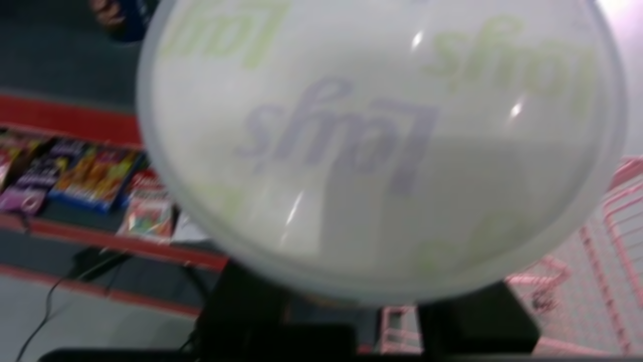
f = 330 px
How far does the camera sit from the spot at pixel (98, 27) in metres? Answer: 0.486 m
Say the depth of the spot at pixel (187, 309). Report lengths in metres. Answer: 1.050 m
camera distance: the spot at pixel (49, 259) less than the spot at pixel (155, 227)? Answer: no
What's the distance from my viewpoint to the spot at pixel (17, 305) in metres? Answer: 1.144 m
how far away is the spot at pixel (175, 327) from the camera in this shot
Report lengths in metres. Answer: 1.099 m
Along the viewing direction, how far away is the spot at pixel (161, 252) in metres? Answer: 0.749 m
